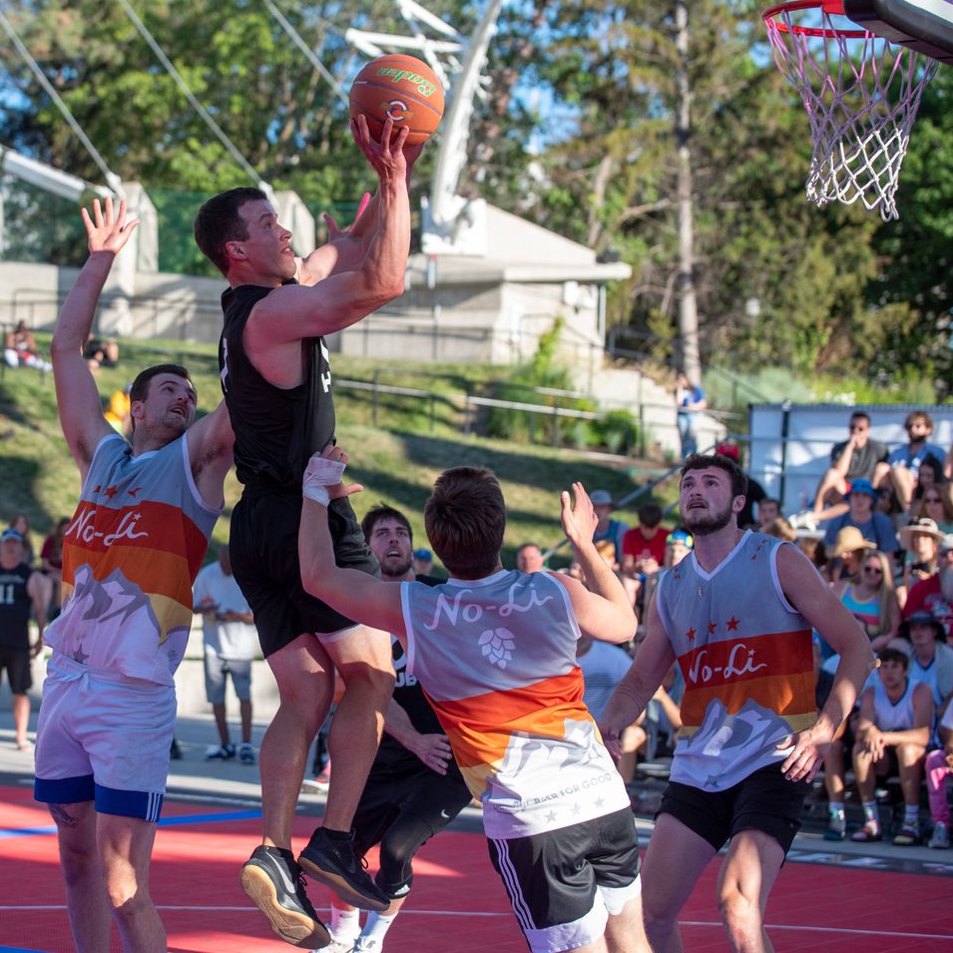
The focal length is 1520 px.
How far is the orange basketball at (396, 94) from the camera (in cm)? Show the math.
Opposite edges: (348, 99), (444, 99)
Physical span ≈ 29.7 cm
Span in pixels = 444 - 348 = 96 px
Depth = focal length × physical span / span in pixels = 1520 × 29.7 / 96 = 470.2 cm
